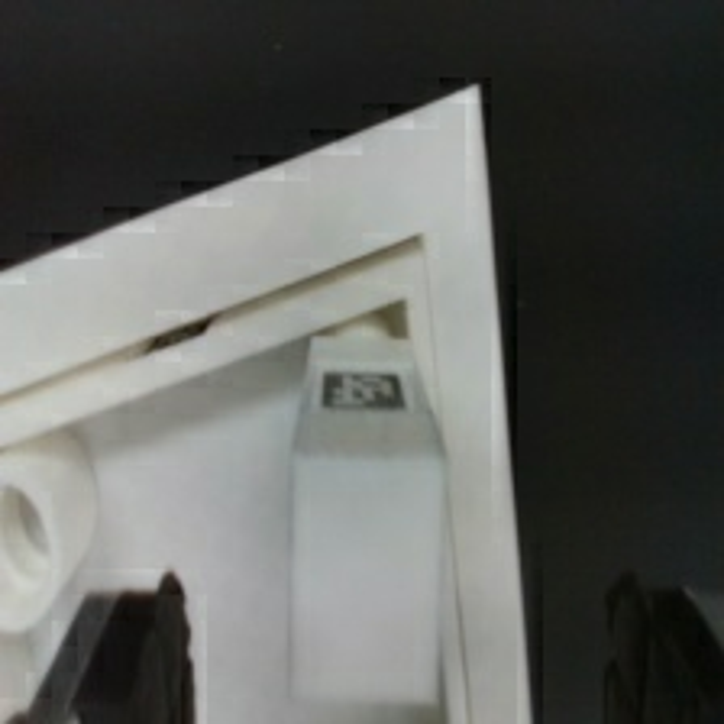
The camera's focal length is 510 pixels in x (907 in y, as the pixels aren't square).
the spot at 379,673 camera distance (inches): 4.4
more remote of the spot at 699,360 and the spot at 92,328: spot at 699,360
the spot at 654,237 depth (inches): 7.5
the spot at 253,373 / the spot at 92,328 distance (inches): 2.1
depth at the spot at 693,421 (inches): 7.9
deeper of the spot at 179,218 and the spot at 253,373: spot at 253,373
